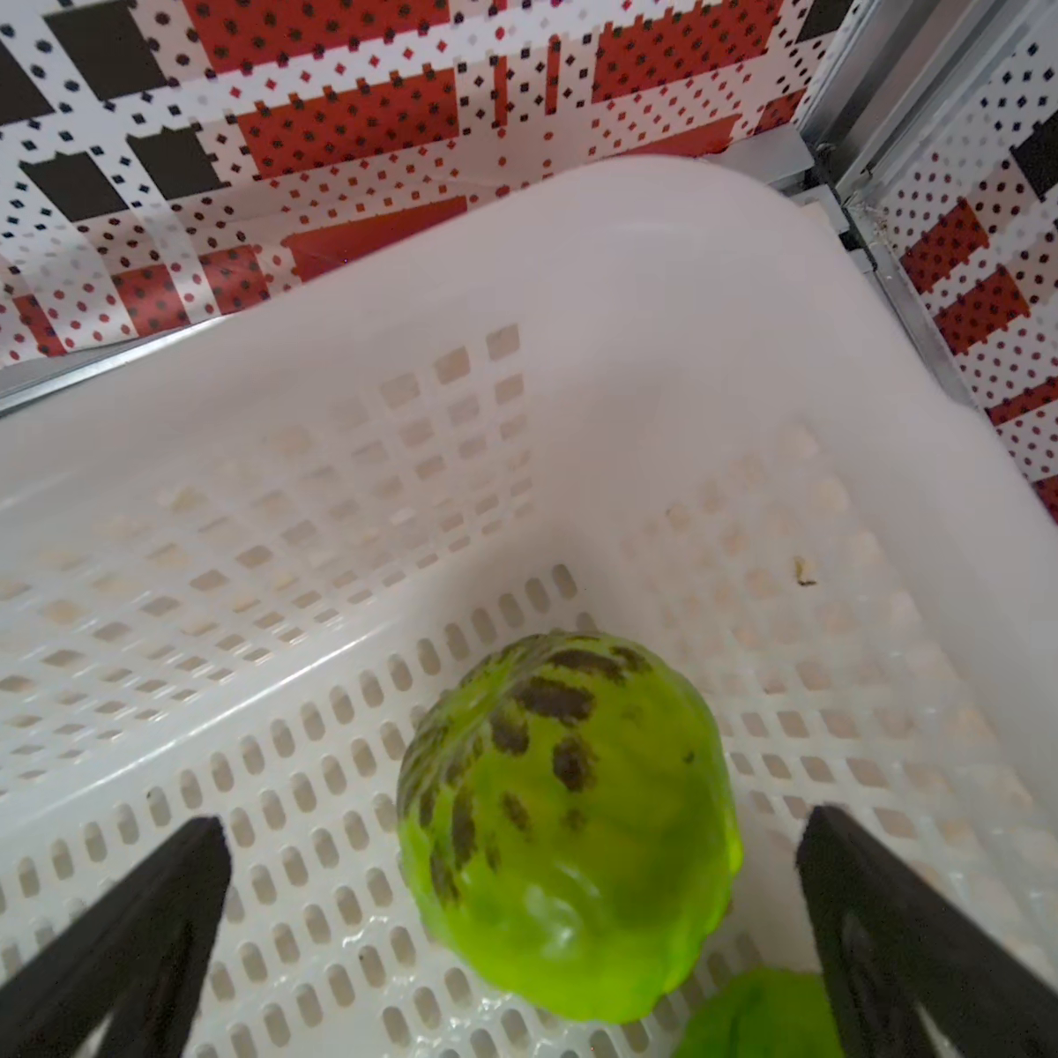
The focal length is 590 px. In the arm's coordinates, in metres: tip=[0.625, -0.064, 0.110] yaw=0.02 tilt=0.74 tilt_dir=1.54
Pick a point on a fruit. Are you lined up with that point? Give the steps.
Fruit: at (769, 1016)
Spot straight below the gripper: (501, 842)
Error right in the picture ~ 0.061 m
Error up in the picture ~ -0.040 m
Picture right, in the arm's axes = (cos(yaw), sin(yaw)) = (cos(0.02), sin(0.02)) = (1.000, 0.020)
Picture up, in the arm's axes = (-sin(yaw), cos(yaw)) = (-0.020, 1.000)
Move = error right * picture right + error up * picture up = 0.061 * (1.000, 0.020) + (-0.040) * (-0.020, 1.000) = (0.062, -0.039) m
Target = tip + move = (0.625, -0.064) + (0.062, -0.039) = (0.687, -0.103) m
Distance to move = sqrt(0.062**2 + (-0.039)**2) = 0.073 m
Lined up (within 0.02 m)? 0.073 >= 0.02, so no
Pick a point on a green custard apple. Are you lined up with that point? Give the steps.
Green custard apple: at (562, 799)
Spot straight below the gripper: (501, 842)
Error right in the picture ~ 0.011 m
Error up in the picture ~ 0.007 m
Picture right, in the arm's axes = (cos(yaw), sin(yaw)) = (cos(0.02), sin(0.02)) = (1.000, 0.020)
Picture up, in the arm's axes = (-sin(yaw), cos(yaw)) = (-0.020, 1.000)
Move = error right * picture right + error up * picture up = 0.011 * (1.000, 0.020) + 0.007 * (-0.020, 1.000) = (0.011, 0.007) m
Target = tip + move = (0.625, -0.064) + (0.011, 0.007) = (0.636, -0.057) m
Distance to move = sqrt(0.011**2 + 0.007**2) = 0.013 m
Lined up (within 0.02 m)? 0.013 < 0.02, so yes
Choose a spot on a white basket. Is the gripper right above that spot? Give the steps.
White basket: at (604, 409)
Spot straight below the gripper: (501, 842)
Error right in the picture ~ 0.025 m
Error up in the picture ~ 0.084 m
Picture right, in the arm's axes = (cos(yaw), sin(yaw)) = (cos(0.02), sin(0.02)) = (1.000, 0.020)
Picture up, in the arm's axes = (-sin(yaw), cos(yaw)) = (-0.020, 1.000)
Move = error right * picture right + error up * picture up = 0.025 * (1.000, 0.020) + 0.084 * (-0.020, 1.000) = (0.023, 0.085) m
Target = tip + move = (0.625, -0.064) + (0.023, 0.085) = (0.648, 0.021) m
Distance to move = sqrt(0.023**2 + 0.085**2) = 0.088 m
Lined up (within 0.02 m)? 0.088 >= 0.02, so no
